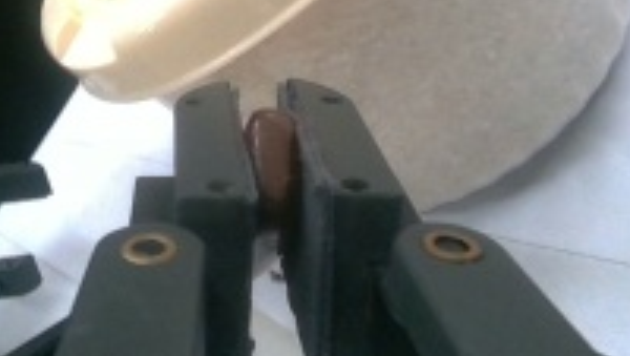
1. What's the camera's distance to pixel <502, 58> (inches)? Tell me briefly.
Relative to the camera, pixel <502, 58> sits at a depth of 8.4 inches.
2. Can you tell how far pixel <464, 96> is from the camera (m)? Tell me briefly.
Looking through the camera, pixel <464, 96> is about 0.216 meters away.
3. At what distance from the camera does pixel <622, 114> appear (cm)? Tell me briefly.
The depth of pixel <622, 114> is 25.5 centimeters.
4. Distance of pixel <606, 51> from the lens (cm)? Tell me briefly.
Along the camera's viewing axis, pixel <606, 51> is 24.1 centimeters out.
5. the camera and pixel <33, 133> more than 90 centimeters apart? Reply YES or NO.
YES
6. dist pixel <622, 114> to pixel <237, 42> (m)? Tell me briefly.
The distance of pixel <622, 114> from pixel <237, 42> is about 0.149 meters.
